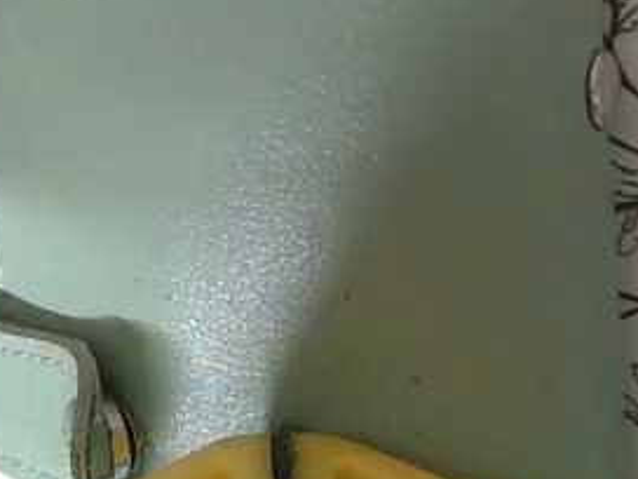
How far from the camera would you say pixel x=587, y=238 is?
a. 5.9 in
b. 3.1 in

b. 3.1 in

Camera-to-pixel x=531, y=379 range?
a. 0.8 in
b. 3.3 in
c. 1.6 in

b. 3.3 in

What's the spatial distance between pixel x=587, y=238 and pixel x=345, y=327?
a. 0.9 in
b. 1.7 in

a. 0.9 in

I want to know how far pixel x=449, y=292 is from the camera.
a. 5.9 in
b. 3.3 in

b. 3.3 in

